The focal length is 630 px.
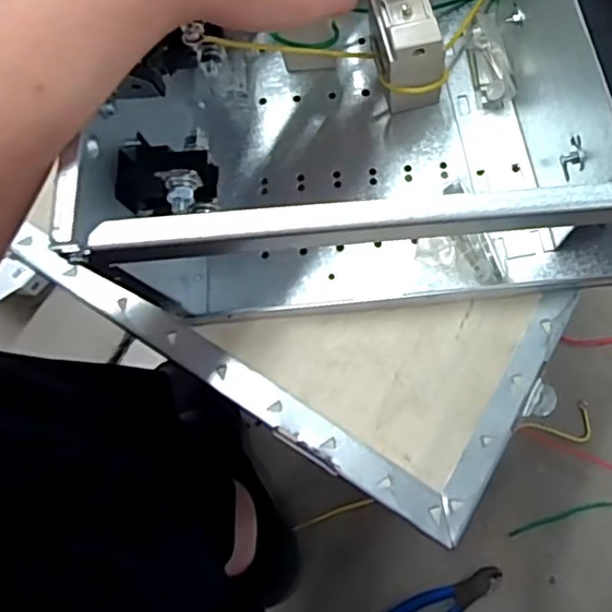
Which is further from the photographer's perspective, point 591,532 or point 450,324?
point 591,532

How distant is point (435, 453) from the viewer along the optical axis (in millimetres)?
392

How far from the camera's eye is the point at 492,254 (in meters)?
0.40

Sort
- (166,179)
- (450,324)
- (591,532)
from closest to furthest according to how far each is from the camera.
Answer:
1. (166,179)
2. (450,324)
3. (591,532)

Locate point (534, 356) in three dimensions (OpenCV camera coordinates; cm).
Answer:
(14.8, 3.1, 39.2)

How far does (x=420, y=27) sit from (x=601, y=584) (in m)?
0.72

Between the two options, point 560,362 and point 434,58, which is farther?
point 560,362

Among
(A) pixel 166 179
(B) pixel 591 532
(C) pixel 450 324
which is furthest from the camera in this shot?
(B) pixel 591 532

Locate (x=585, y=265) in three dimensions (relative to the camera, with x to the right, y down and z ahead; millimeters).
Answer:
(186, -26, 389)

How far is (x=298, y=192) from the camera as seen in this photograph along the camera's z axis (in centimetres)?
43.2

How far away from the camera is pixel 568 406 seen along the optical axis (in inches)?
32.03

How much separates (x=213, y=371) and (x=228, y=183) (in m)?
0.12

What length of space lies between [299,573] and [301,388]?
1.612 ft

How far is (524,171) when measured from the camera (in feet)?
1.33

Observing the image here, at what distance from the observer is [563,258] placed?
0.39m

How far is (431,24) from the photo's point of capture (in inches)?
13.93

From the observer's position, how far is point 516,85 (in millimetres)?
398

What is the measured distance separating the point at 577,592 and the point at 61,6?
2.703ft

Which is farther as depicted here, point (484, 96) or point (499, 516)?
point (499, 516)

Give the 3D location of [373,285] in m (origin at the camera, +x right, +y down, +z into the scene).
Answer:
(0.047, -0.016, 0.405)

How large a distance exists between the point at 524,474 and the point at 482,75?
1.840ft

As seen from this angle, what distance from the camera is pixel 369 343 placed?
0.41 meters

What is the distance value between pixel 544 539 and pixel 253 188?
0.61 meters
